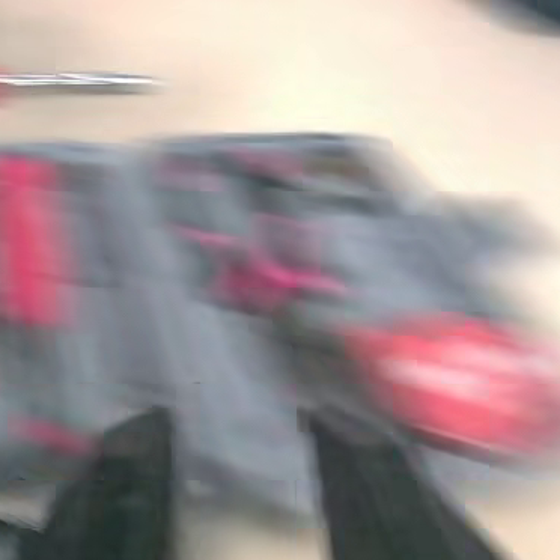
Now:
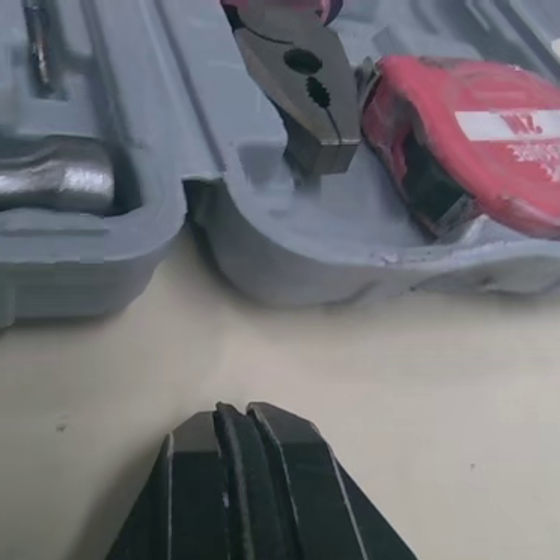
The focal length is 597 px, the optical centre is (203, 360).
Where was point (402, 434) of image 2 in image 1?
out of view
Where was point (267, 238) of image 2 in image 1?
[257, 483]
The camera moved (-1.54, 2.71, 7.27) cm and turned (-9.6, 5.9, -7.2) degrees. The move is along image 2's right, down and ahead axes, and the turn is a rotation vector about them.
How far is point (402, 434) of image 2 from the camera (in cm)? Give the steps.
In image 1: out of view, so can't triangulate
Estimated depth ≈ 11.3 cm
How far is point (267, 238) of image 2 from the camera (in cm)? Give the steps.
In image 1: (257, 483)
Lens distortion: small
Without the rotation = (257, 483) rotated by (9.6, -5.9, 7.2) degrees = (186, 383)
Parallax in y = 383 - 238 = 145 px
Pixels from centre = 383 - 360 = 23 px
Depth = (focal length × move down - pixels from centre × move ahead) / parallax = (597 × 2.71 - 23 × 7.27) / 145 = (1617.87 - 167.21) / 145 = 1450.66 / 145 = 10.0 cm
